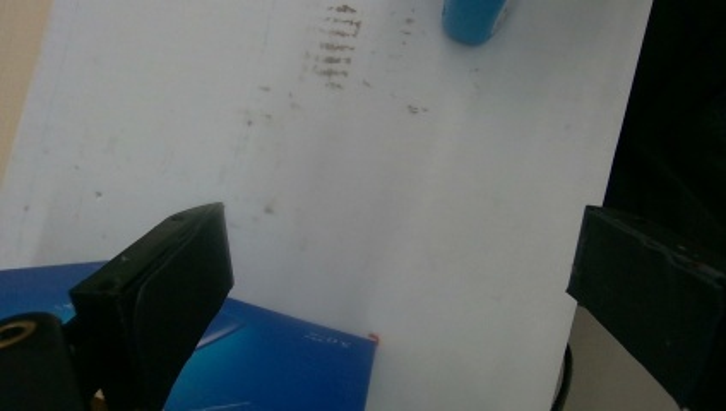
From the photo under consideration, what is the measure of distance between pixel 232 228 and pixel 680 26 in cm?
49.5

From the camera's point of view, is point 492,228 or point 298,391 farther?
point 492,228

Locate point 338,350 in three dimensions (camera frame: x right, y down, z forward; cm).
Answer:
(-1.8, 10.0, 25.8)

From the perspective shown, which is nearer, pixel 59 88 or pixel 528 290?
pixel 528 290

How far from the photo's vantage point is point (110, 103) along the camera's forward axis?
0.326m

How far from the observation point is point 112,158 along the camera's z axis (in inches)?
12.73

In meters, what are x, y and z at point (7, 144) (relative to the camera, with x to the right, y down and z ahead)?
(-0.322, -0.055, 0.335)

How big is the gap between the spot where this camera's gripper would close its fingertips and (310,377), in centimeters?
13.5

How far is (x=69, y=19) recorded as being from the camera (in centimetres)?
33.2

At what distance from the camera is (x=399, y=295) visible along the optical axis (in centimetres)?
29.8

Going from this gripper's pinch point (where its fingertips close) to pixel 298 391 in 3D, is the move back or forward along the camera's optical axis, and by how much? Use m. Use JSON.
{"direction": "forward", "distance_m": 0.076}

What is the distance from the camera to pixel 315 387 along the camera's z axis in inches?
7.76

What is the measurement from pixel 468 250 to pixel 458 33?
172 mm

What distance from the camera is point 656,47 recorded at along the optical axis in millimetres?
398

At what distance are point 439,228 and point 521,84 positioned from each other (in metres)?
0.134

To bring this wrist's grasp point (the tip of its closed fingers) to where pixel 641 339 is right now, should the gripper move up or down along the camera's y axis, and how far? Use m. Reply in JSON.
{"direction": "down", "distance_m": 0.019}

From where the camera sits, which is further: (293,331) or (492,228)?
(492,228)

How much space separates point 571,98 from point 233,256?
30.3 centimetres

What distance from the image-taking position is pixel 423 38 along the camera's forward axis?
30.6cm

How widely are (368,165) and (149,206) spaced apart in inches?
7.55

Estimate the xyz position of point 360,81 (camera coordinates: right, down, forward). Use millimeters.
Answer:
(-3, -103, 308)

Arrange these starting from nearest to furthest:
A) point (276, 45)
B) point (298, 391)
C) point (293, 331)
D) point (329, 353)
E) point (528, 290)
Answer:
point (298, 391) < point (329, 353) < point (293, 331) < point (528, 290) < point (276, 45)

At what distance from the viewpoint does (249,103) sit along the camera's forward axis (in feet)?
1.034

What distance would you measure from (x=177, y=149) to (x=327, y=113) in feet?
0.440

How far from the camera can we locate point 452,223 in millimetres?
298

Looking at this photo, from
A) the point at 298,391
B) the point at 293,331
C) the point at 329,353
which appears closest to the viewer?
the point at 298,391

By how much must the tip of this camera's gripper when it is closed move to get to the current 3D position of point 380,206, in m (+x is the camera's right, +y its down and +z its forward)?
(0.005, -0.007, 0.189)
